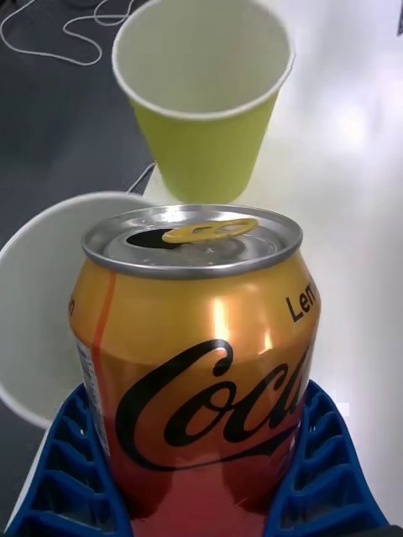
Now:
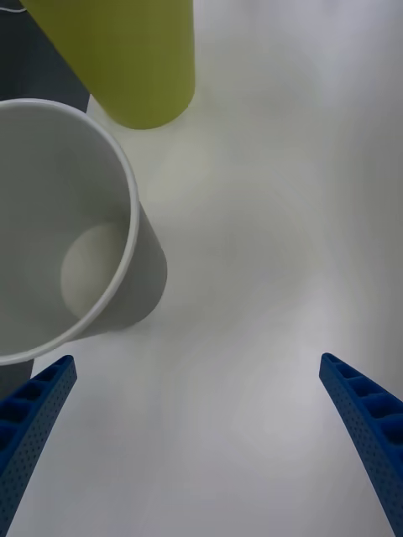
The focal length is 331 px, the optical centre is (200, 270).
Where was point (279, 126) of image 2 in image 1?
[319, 230]
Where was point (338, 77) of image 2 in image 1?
[375, 197]
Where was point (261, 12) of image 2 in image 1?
[314, 129]
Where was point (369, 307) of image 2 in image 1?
[385, 416]
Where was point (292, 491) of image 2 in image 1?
out of view
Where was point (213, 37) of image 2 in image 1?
[270, 142]
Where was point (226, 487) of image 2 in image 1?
out of view
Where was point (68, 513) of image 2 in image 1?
out of view
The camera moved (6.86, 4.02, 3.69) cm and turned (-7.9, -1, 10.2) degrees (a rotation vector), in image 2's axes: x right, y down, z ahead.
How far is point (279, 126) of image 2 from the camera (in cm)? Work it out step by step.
Same point in image 1: (319, 230)
Lens distortion: small
With the camera's turn undone = (319, 230) rotated by (7.9, 1, -10.2) degrees = (316, 160)
Shift in x = 316 − 279 = 37 px
Pixels from centre = 316 − 200 = 116 px
Depth = (focal length × move right − pixels from centre × move ahead) ÷ shift = (331 × 6.86 − 116 × 3.69) ÷ 37 = (2270.66 − 428.04) ÷ 37 = 1842.62 ÷ 37 = 49.8 cm
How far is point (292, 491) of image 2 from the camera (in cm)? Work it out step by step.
Same point in image 1: out of view, so can't triangulate
Depth by eye ≈ 39.2 cm
